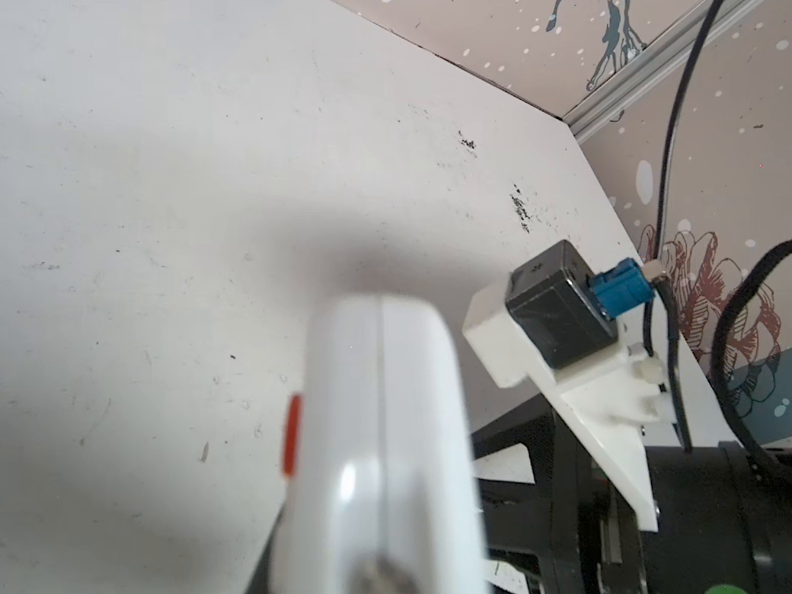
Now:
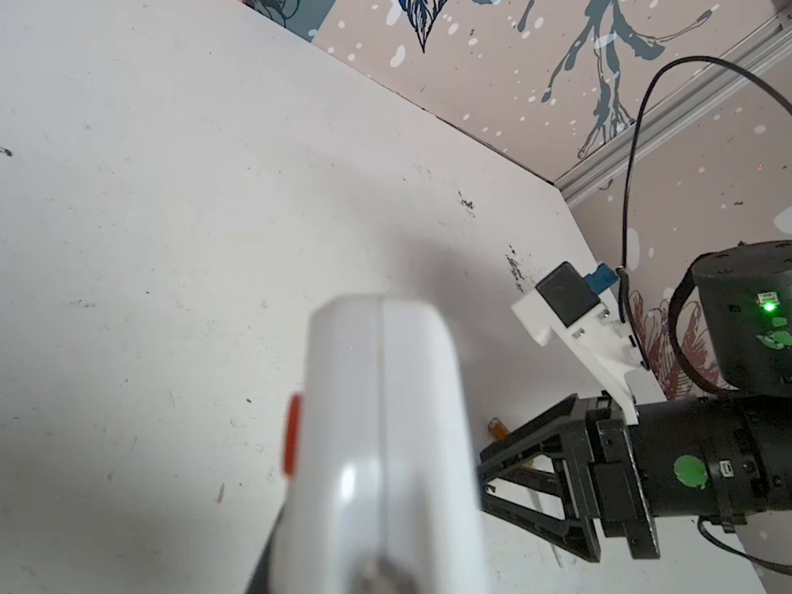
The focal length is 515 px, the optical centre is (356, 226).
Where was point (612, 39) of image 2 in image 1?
out of view
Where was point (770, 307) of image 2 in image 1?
moved
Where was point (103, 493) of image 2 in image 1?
[76, 459]
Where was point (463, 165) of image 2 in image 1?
[463, 103]
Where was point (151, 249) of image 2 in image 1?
[121, 205]
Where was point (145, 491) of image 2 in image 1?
[121, 455]
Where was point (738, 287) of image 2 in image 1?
moved
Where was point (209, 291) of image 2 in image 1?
[186, 246]
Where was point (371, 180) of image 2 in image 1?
[362, 122]
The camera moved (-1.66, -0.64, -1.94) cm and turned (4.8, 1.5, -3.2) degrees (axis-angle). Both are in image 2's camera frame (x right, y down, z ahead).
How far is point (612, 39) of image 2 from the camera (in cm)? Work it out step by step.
Same point in image 1: out of view, so can't triangulate
Depth ≈ 71.6 cm
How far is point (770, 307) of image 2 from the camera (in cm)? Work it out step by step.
Same point in image 1: it moved, so can't triangulate
Depth ≈ 24.3 cm
